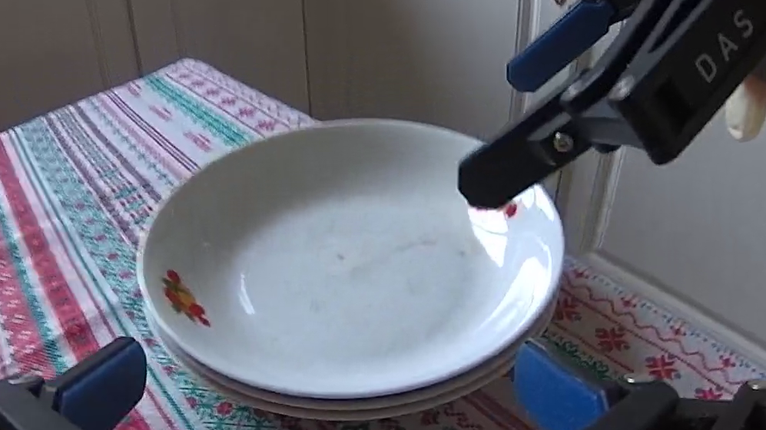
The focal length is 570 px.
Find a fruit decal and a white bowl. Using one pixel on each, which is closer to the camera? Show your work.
Fruit decal: pixel (178, 296), depth ≈ 22.5 cm
White bowl: pixel (323, 261), depth ≈ 26.6 cm
Compare the depths: 22.5 < 26.6
Answer: fruit decal
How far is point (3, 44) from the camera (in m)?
0.805
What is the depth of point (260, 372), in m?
0.207
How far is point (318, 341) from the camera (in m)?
0.230
